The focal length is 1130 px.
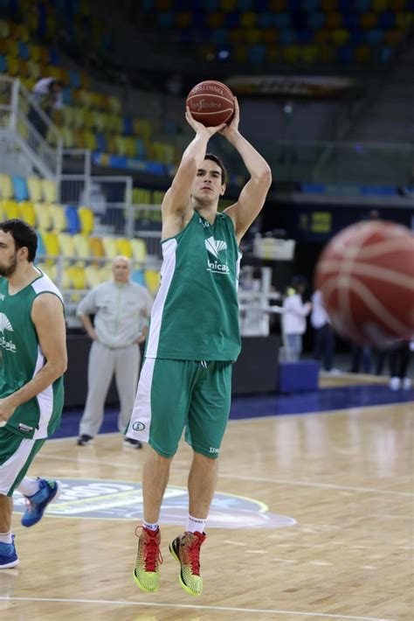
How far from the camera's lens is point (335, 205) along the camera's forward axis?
2498 centimetres

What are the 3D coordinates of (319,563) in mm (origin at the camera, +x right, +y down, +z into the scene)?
(632, 1424, 6348)

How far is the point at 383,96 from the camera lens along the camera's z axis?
85.6ft

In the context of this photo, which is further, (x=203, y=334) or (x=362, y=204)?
(x=362, y=204)

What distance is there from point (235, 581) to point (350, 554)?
1.04 meters

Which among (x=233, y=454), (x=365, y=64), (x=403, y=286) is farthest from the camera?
(x=365, y=64)

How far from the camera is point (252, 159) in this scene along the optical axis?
5508 millimetres

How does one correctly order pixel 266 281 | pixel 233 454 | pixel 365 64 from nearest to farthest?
pixel 233 454 → pixel 266 281 → pixel 365 64

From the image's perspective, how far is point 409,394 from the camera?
18312 millimetres

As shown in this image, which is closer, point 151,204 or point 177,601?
point 177,601

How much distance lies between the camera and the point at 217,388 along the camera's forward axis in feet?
17.6

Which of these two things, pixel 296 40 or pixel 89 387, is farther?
pixel 296 40

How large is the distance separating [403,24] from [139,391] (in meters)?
23.0

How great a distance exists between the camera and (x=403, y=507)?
8.30 m

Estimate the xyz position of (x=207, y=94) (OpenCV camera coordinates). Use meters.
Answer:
(0.00, -1.01, 5.27)

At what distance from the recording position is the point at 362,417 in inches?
573

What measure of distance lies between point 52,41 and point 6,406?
18182mm

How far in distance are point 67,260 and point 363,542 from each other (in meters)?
9.42

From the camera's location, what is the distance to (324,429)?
13148 millimetres

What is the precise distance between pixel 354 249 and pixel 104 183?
14.9 metres

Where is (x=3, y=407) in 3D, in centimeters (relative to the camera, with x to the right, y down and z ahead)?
(-99, 47, 549)

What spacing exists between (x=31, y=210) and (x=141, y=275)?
1.77 meters

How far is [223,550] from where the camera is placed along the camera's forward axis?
660cm
